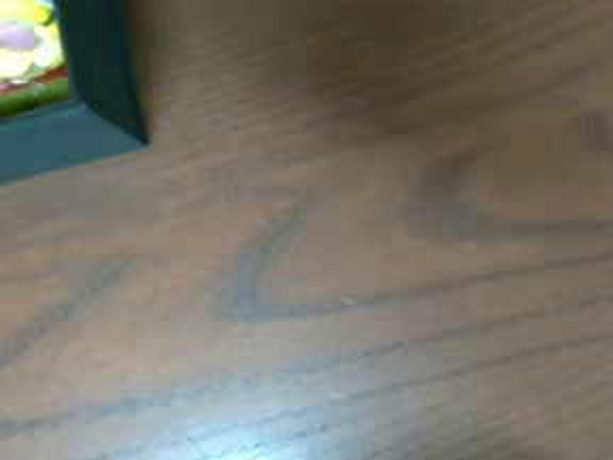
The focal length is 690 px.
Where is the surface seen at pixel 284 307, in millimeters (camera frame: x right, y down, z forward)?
(-10, 34, 304)

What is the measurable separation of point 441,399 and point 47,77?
8.36 inches

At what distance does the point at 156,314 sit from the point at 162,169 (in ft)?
0.212

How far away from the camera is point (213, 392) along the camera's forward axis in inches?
11.90

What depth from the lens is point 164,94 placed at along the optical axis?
1.026 ft

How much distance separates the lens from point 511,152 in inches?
11.97

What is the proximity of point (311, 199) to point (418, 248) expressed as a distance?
5.1cm

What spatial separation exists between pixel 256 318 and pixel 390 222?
72mm

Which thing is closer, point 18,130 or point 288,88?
point 18,130

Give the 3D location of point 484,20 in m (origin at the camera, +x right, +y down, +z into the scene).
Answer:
(0.079, -0.093, 0.309)

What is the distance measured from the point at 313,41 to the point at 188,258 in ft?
0.368

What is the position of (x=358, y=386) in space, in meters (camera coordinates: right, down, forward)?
(0.023, 0.068, 0.300)

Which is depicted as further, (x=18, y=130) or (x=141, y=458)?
(x=141, y=458)

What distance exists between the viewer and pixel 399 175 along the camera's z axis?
305mm

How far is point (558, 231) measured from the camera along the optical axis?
0.301 m

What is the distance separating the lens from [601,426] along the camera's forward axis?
0.964 feet

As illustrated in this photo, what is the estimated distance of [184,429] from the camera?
30.2 centimetres

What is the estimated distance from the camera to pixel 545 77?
306 millimetres

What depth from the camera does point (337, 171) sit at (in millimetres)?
307

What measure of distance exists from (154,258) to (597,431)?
0.206 meters
